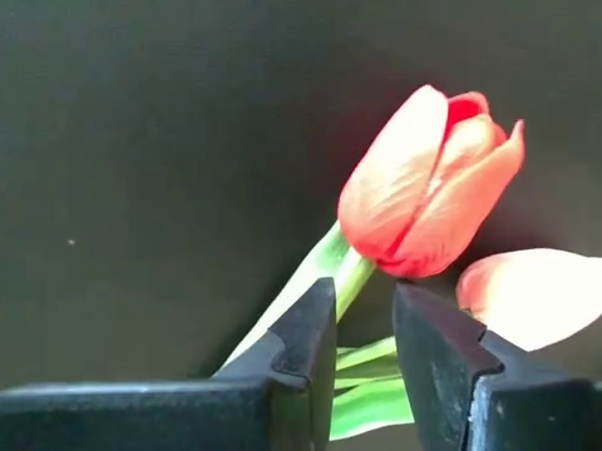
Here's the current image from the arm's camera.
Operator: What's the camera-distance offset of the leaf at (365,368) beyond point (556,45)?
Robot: 1.3 in
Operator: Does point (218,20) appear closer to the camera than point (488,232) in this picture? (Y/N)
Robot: Y
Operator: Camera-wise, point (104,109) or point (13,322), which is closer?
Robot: point (104,109)
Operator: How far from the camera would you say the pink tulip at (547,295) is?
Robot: 4.3 in
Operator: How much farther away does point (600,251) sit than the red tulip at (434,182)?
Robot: 1.8 in
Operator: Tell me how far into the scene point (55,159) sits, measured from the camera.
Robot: 4.4 in
